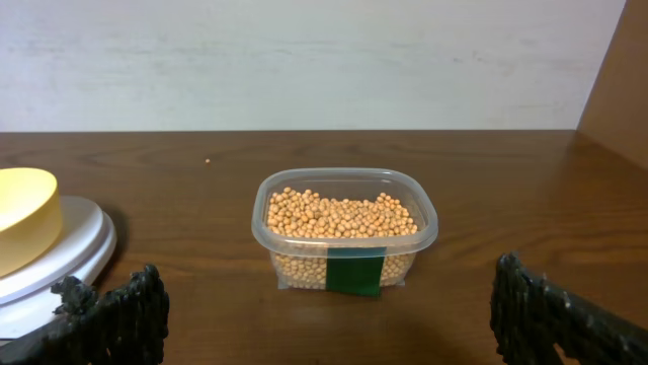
Estimate how far from the lens point 553,116 is. Measure in cm.
Seen from the camera, point 553,116 lies at a depth of 64.0 centimetres.
Estimate the distance from the camera to point 32,25. Measure in cm.
Along the camera's viewing axis, point 32,25 is 50.6 centimetres out.
how far away is point 372,135 from the camera in this shot
Measure in cm.
The distance from the camera to point 372,135 is 61.0 centimetres.
What's the depth to point 19,223 (cm)?
Measured from the camera, point 19,223 is 24.8 centimetres away.
need distance point 541,321 to point 355,55
Measure in cm.
The actual distance between point 541,321 and point 355,55 is close to 54.9 centimetres.
What's the z-distance of point 541,321 from the camera (cm)?
Point 541,321 has a depth from the camera of 6.9 centimetres.
Which would the camera see as farther away: point 355,55 or point 533,299?
When point 355,55 and point 533,299 are compared by camera distance, the farther is point 355,55.
